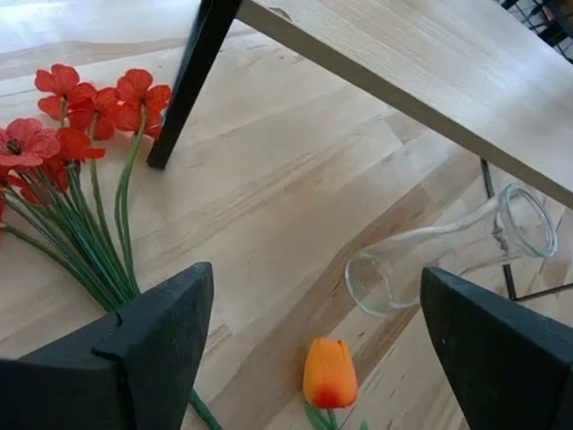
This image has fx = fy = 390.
(1) Suppose the vase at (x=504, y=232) were carried across to the other side of the gripper. Would the gripper then be to the right of it, as the camera sees it?
Solution: yes
(2) Is the vase closer to the image's left edge than to its right edge?
Solution: no
